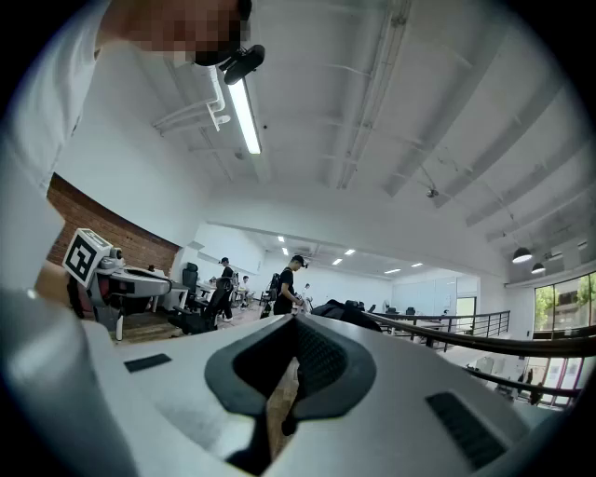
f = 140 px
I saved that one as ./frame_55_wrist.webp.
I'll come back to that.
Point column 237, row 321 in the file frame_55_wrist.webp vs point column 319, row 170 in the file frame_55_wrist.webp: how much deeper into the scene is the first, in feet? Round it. 2
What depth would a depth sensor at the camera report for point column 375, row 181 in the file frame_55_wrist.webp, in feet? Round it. 9
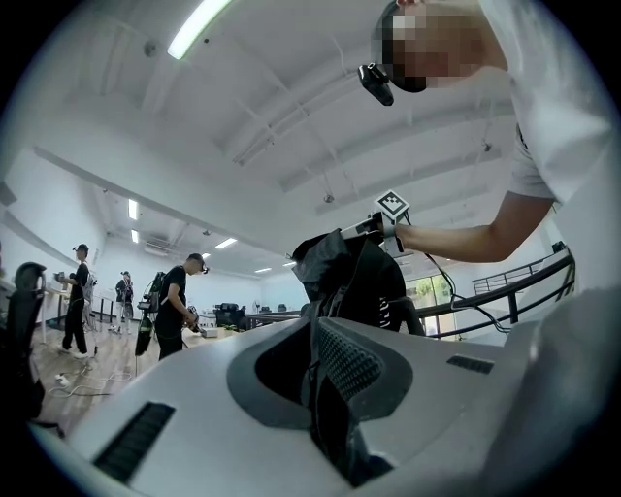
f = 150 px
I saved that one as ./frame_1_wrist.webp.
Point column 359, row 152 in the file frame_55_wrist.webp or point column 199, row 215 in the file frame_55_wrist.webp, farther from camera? point column 199, row 215 in the file frame_55_wrist.webp
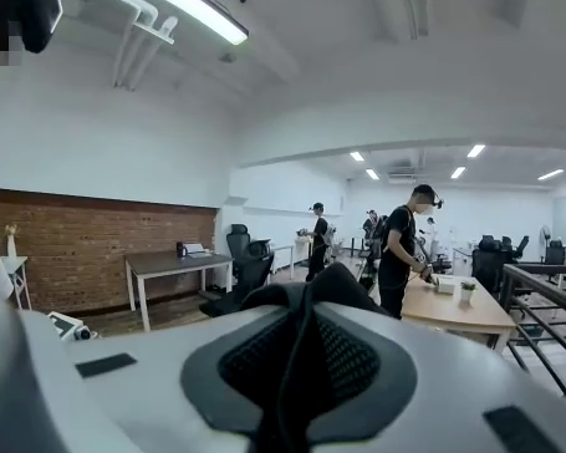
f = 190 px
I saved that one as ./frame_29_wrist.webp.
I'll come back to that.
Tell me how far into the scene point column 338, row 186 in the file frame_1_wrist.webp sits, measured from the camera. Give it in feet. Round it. 11
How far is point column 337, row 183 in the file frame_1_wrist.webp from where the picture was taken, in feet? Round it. 11
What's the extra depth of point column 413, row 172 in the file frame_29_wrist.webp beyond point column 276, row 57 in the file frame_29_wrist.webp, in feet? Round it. 10
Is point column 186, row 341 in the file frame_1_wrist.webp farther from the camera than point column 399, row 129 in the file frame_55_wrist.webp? No
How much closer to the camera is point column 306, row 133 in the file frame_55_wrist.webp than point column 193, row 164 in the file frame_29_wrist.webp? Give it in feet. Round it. 2
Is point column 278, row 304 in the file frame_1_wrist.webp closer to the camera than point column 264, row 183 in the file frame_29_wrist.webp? No
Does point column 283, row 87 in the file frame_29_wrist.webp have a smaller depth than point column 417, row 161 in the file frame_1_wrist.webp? Yes
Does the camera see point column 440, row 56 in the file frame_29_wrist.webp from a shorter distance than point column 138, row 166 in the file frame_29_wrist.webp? Yes
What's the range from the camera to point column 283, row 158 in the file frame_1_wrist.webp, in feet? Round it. 8
